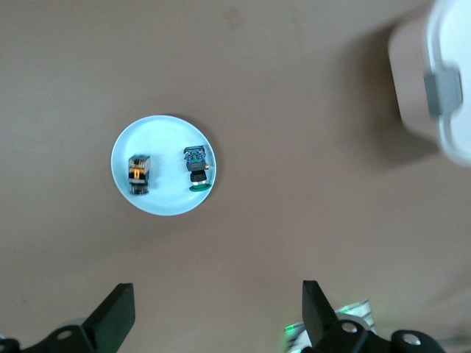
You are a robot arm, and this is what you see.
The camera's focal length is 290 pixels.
approach-axis distance from the gripper tips to the light blue plate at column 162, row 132: 13.8 inches.
the white lidded box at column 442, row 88 separation from fingertips: 14.6 inches.
sideways and up-down gripper shift to the orange switch: 6.4 inches to the left, then 1.7 inches up.
the light blue plate L/R of the fingertips: Left.
